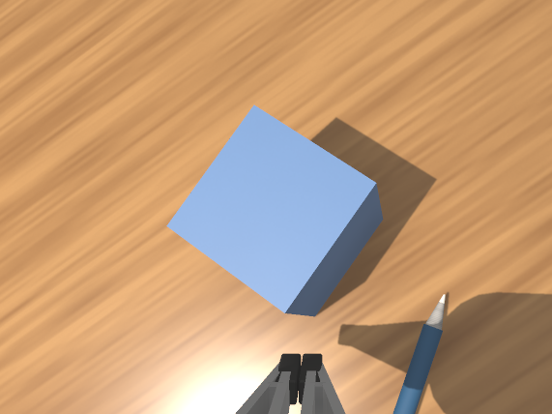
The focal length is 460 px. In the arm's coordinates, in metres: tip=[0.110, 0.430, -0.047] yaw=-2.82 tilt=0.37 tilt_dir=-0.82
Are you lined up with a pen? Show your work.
Pen: at (408, 399)
Going straight down, the gripper lands at: (319, 357)
Offset right in the image: about 0.037 m
Offset up in the image: about -0.015 m
Image right, in the arm's axes = (cos(yaw), sin(yaw)) = (cos(-2.82), sin(-2.82)) = (-0.949, -0.316)
Image up, in the arm's axes = (-sin(yaw), cos(yaw)) = (0.316, -0.949)
Move = offset right * image right + offset up * image up = 0.037 * (-0.949, -0.316) + (-0.015) * (0.316, -0.949) = (-0.040, 0.003) m
Target = tip + move = (0.110, 0.430) + (-0.040, 0.003) = (0.070, 0.433) m
Distance to move = sqrt((-0.040)^2 + 0.003^2) = 0.040 m
Lined up (within 0.02 m)? 0.040 >= 0.02, so no
